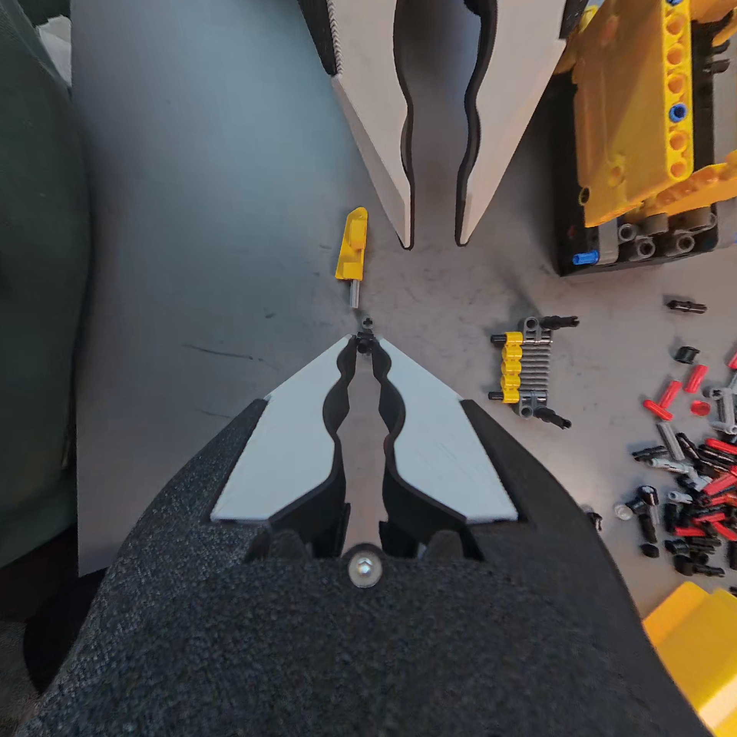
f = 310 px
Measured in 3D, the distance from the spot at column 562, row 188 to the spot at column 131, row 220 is 233 mm.
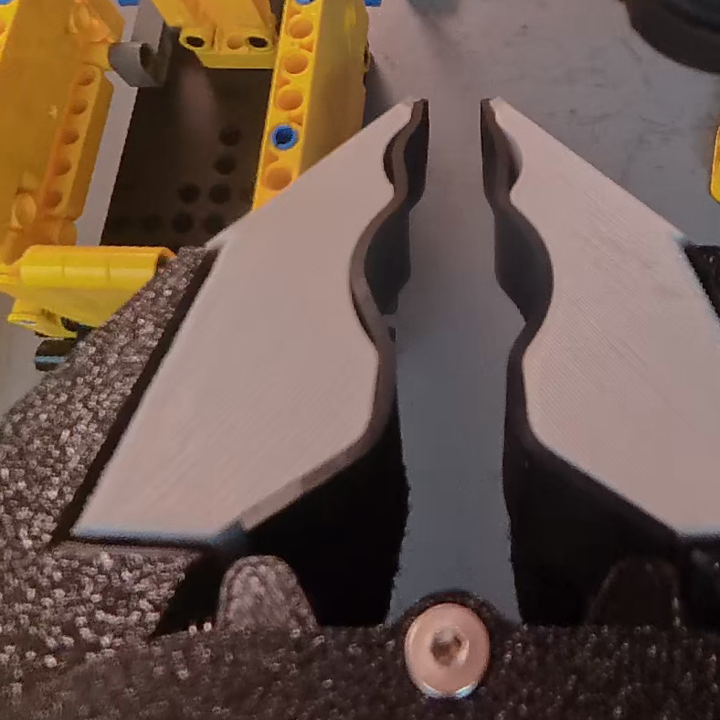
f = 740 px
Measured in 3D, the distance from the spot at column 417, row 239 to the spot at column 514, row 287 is 93 mm.
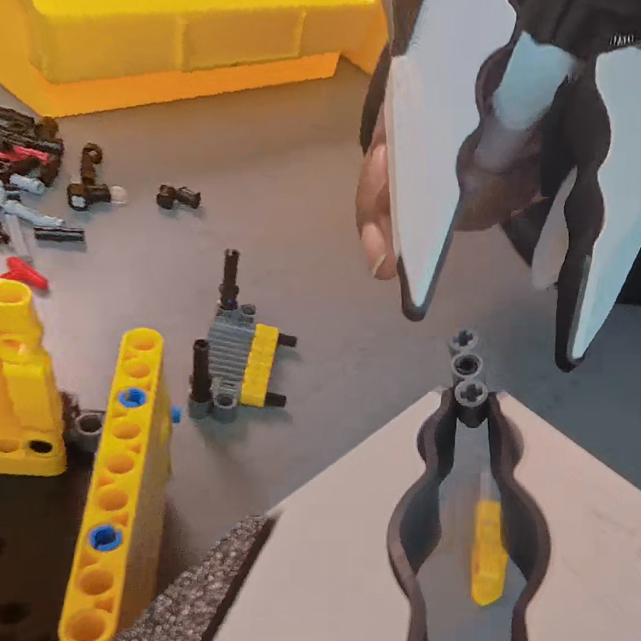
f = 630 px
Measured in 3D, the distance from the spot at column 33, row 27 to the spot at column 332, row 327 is 157 mm.
